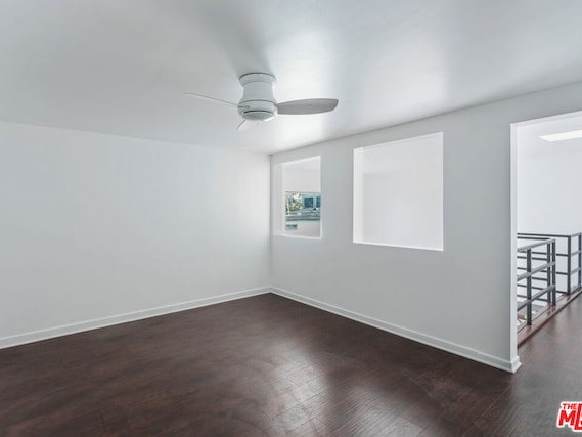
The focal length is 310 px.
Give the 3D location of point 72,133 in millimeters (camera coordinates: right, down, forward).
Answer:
(-2630, -1018, 3565)

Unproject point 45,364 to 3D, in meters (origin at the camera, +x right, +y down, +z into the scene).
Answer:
(-2.34, 1.39, 2.82)

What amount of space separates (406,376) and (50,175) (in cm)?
430

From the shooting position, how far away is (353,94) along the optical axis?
8.65 feet

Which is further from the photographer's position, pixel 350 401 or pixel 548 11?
pixel 350 401

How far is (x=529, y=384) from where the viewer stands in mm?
2554

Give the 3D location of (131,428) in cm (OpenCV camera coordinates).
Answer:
(-106, 139, 199)

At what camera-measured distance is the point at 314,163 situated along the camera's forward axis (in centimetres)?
656

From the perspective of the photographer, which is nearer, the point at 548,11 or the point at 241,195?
the point at 548,11

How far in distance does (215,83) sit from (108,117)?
5.08 ft

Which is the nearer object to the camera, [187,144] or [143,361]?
[143,361]

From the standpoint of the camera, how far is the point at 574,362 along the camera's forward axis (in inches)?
115

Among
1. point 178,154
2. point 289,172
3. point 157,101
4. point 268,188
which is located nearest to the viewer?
point 157,101

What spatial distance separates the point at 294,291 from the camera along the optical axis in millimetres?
5053

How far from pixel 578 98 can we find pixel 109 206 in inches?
190

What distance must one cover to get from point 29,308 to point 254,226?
3.15m

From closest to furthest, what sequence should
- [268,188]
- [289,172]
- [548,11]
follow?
[548,11]
[268,188]
[289,172]

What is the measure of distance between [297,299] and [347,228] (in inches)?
60.0

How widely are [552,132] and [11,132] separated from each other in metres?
6.72

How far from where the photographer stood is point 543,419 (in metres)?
2.13

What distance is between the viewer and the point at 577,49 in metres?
1.96

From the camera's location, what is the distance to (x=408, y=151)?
5426 millimetres

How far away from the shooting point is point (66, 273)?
141 inches
